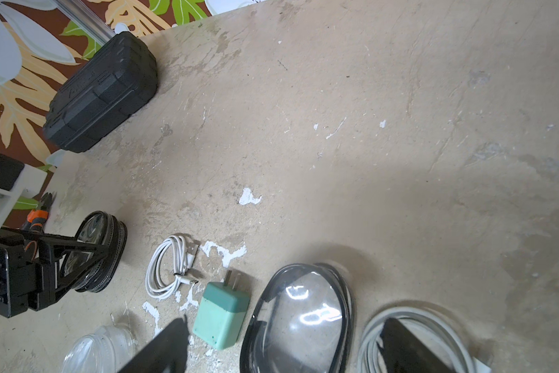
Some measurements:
What gripper opening do I need for the mint green plug?
a) 44 mm
b) 63 mm
c) 89 mm
a)
How far from the camera would you say the mint green plug is?
a) 216 mm
b) 119 mm
c) 390 mm
d) 66 mm
a)
